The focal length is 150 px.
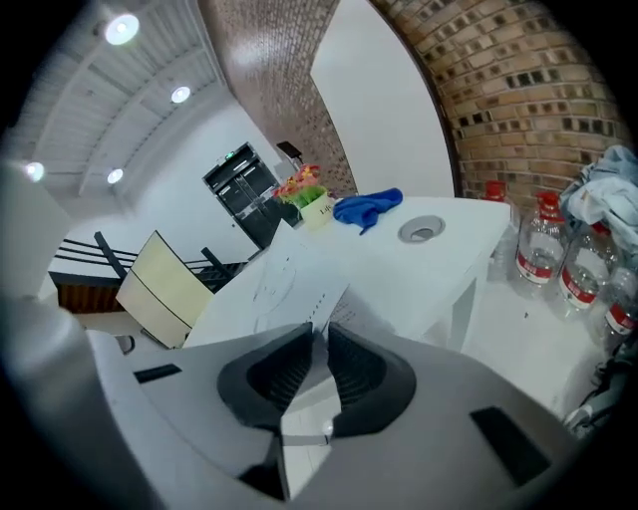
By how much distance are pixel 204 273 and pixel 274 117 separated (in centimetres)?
466.0

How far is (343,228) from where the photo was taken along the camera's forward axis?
344mm

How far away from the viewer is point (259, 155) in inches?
170.65

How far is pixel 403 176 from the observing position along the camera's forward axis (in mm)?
738

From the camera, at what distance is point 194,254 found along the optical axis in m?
4.43

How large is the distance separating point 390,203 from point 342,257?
148 mm

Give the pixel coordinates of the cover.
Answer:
[264, 283]

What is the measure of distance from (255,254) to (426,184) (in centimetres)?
545.6

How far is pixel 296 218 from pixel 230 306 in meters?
5.18

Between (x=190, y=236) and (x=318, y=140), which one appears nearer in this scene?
(x=318, y=140)

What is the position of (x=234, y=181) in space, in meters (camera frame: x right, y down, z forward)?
(-2.847, -2.348, 4.405)

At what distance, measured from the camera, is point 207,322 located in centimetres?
40.6

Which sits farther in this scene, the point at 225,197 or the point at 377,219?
the point at 225,197

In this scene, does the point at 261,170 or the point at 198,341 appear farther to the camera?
the point at 261,170

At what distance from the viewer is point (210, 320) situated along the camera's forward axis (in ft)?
1.32

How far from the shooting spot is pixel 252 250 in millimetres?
5177

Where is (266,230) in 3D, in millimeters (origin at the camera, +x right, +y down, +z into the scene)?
(-1891, -749, 5195)

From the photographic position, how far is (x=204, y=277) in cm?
390.0
